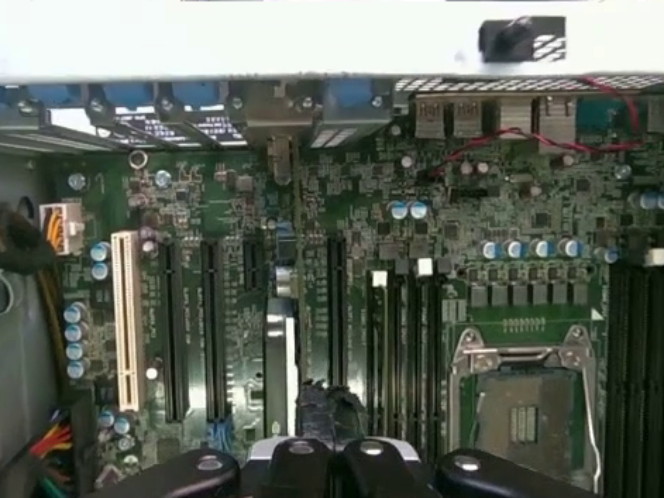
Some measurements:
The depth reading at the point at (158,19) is 11.5 centimeters.
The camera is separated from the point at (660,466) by 30.2 centimeters.
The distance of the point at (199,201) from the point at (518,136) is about 15.0 centimeters.
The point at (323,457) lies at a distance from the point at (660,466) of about 27.3 centimeters.
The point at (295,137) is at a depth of 20.7 centimeters.
